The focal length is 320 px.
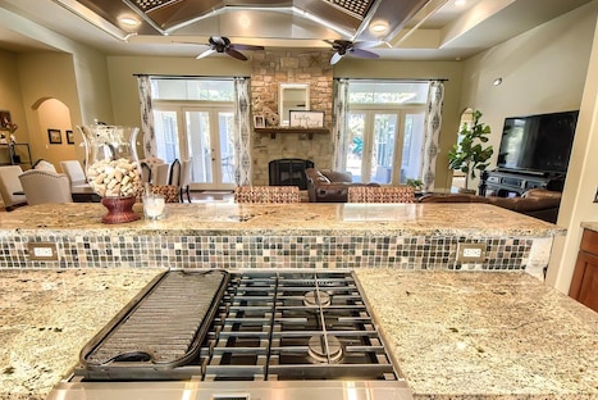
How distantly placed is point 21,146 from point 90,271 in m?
6.53

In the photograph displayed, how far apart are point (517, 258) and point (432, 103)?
6137 millimetres

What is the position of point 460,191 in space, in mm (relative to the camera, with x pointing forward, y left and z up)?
(4996, -2542, 122)

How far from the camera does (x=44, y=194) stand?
12.6 ft

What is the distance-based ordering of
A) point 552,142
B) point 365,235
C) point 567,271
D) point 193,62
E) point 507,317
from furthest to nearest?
point 193,62, point 552,142, point 567,271, point 365,235, point 507,317

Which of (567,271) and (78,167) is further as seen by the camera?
(78,167)

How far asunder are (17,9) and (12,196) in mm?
2494

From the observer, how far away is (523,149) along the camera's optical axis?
14.3 feet

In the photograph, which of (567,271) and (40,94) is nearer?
(567,271)

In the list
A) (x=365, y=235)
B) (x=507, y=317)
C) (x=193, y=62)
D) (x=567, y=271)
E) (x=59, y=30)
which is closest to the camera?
(x=507, y=317)

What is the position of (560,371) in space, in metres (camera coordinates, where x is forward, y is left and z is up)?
(0.65, -0.55, -0.36)

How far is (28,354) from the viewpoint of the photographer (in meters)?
0.70

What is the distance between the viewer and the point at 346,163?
694 centimetres

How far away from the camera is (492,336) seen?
768 millimetres

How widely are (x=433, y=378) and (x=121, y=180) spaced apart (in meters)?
1.15

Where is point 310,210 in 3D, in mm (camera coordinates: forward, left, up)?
(1444, -54, -52)

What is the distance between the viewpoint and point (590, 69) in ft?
6.02

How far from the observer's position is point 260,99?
628 cm

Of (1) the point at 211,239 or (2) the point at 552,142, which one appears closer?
(1) the point at 211,239

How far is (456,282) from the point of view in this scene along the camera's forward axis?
106 cm

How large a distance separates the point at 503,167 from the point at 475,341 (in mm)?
4905

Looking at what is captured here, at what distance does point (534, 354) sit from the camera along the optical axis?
70 cm

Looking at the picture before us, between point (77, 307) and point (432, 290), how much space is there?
1055 mm
